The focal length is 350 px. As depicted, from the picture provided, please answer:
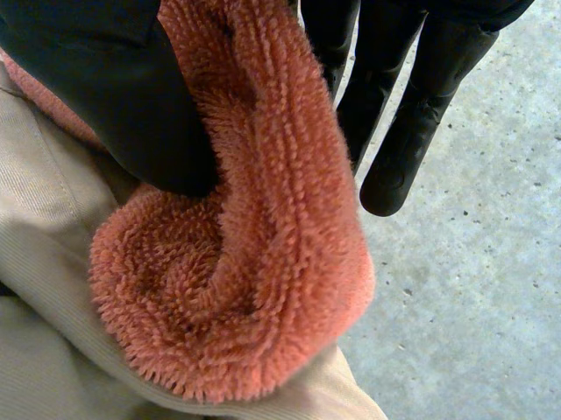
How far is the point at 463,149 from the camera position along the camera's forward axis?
50.9cm

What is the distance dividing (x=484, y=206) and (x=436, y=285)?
134 mm

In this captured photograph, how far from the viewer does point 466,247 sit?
0.501m

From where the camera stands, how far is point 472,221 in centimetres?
50.2

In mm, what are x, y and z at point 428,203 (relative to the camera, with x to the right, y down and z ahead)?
(224, -6, 512)

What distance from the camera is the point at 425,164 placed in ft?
1.691

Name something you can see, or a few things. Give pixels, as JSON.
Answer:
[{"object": "beige cloth", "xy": [44, 290]}, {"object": "orange towel", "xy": [264, 263]}]

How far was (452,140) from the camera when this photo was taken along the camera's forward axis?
0.511m

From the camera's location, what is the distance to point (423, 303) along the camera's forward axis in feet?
1.659

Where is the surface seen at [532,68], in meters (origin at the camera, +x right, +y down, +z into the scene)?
(0.373, -0.203, 0.499)

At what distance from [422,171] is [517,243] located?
0.168m

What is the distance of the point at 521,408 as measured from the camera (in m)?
0.479

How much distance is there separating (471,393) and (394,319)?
146 mm

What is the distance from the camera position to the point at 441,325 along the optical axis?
0.500m

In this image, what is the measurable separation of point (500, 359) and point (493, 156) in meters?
0.292
